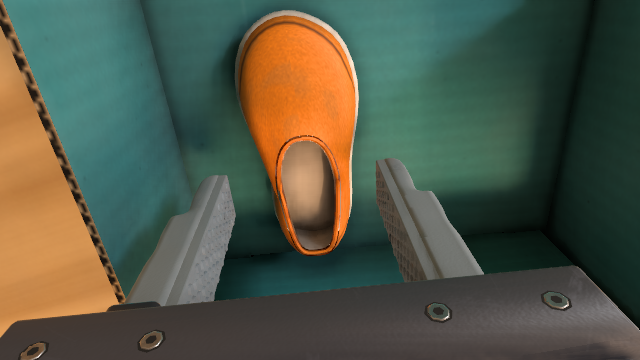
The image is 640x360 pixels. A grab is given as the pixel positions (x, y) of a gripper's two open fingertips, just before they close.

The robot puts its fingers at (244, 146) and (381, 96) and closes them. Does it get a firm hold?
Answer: Yes

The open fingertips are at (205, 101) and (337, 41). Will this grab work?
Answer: No

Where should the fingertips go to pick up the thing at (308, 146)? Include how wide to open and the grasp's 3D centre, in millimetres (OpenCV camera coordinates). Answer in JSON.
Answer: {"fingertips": [[239, 153], [387, 112]], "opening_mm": 72, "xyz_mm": [-4, -22, 184]}

